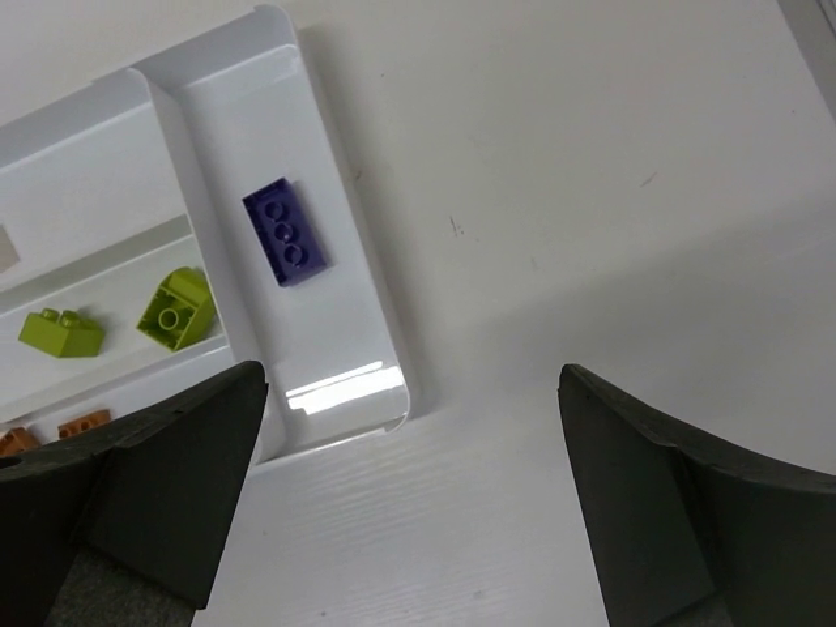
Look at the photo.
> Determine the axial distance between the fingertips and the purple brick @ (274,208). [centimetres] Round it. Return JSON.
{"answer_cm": 18}
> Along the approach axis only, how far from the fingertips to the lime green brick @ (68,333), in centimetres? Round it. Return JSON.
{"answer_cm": 11}
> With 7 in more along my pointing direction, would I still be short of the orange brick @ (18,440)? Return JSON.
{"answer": false}
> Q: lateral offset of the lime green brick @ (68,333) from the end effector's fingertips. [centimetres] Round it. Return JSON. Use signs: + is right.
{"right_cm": -22}
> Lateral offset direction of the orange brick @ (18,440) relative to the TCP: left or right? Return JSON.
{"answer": "left"}
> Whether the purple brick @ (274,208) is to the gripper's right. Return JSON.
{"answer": false}
